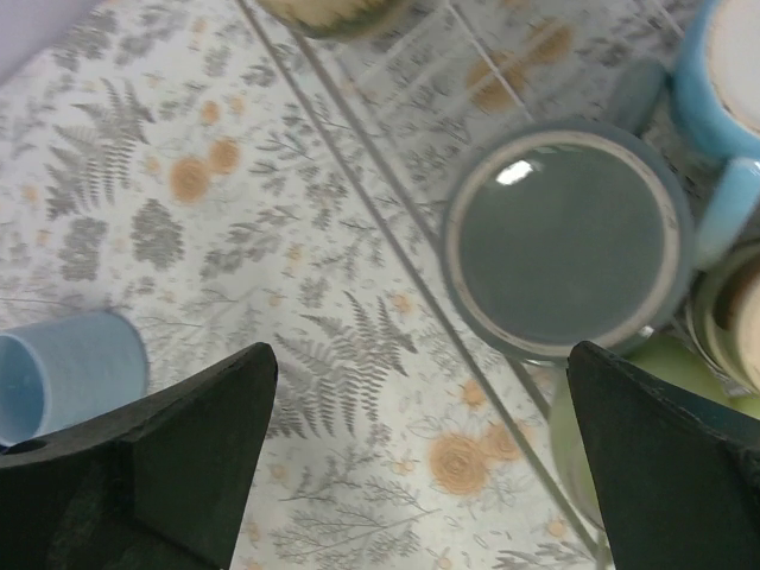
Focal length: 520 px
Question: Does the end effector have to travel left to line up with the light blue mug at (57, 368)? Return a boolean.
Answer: true

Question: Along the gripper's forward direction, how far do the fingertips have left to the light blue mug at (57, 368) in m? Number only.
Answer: 0.120

